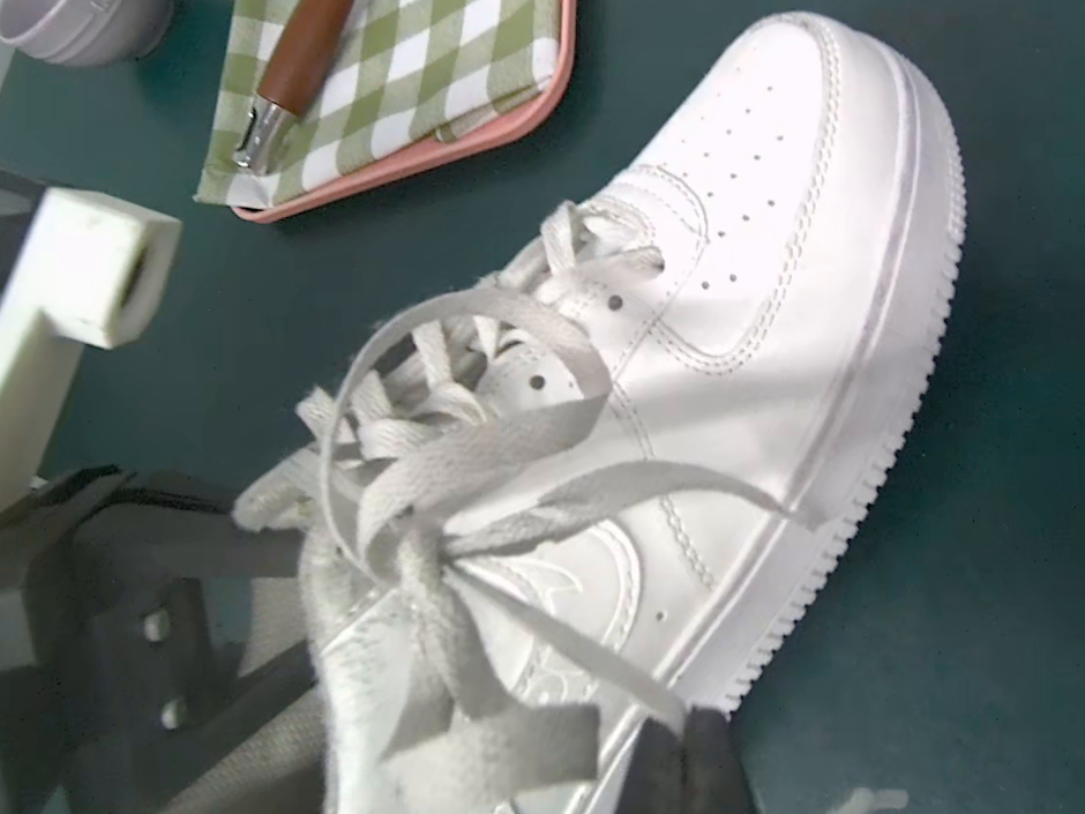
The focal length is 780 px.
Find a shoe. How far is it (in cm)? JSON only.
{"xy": [574, 500], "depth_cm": 17.4}
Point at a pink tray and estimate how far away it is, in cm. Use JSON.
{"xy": [428, 154], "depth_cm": 35.2}
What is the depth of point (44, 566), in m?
0.170
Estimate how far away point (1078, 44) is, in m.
0.248
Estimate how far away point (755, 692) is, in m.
0.231
